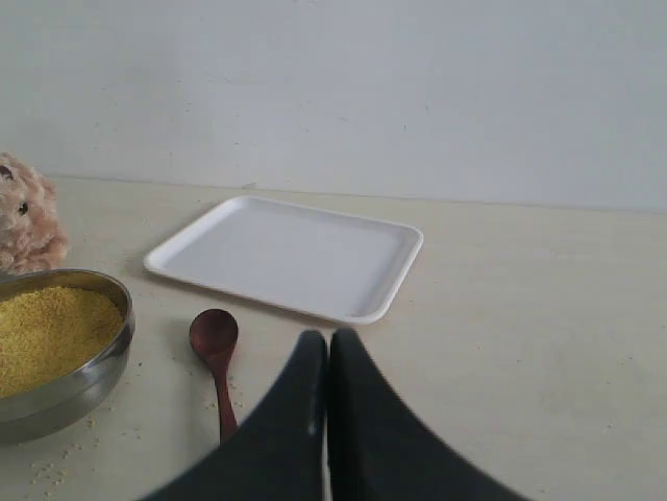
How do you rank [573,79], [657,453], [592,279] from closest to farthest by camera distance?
1. [657,453]
2. [592,279]
3. [573,79]

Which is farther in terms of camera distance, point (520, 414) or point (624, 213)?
point (624, 213)

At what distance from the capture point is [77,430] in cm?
35.2

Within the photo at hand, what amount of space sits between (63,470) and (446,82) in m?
0.519

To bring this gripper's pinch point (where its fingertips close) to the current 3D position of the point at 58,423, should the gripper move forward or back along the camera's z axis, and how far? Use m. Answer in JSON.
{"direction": "forward", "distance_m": 0.207}

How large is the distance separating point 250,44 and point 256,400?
16.61 inches

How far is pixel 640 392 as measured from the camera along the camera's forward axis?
38.2cm

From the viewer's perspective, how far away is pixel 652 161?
0.607 m

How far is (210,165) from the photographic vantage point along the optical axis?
0.708 m

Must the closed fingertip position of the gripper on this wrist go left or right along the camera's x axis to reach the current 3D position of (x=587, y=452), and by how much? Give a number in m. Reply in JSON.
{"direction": "right", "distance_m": 0.167}

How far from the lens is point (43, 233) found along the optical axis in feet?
1.688

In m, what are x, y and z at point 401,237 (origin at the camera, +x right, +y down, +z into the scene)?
(0.080, 0.009, 0.583)

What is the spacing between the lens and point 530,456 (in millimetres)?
334

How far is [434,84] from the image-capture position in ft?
1.975

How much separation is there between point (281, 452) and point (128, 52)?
675mm

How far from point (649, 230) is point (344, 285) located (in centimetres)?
37.7

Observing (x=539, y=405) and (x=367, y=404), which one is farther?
(x=539, y=405)

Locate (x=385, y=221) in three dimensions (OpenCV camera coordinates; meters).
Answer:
(0.063, -0.009, 0.605)

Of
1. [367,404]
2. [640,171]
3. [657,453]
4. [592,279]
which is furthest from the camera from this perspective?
[640,171]

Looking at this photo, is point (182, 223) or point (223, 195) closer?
point (182, 223)

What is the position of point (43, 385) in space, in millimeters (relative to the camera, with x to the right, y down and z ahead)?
(-169, 92, 304)

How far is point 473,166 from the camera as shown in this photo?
647 millimetres

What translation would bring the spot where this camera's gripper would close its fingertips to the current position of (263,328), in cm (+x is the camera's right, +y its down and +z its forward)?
(-5.9, 5.4, 32.6)

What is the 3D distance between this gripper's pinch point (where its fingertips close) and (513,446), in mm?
275

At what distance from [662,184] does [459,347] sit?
38.0 cm

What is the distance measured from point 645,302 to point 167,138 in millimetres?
588

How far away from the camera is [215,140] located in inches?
27.07
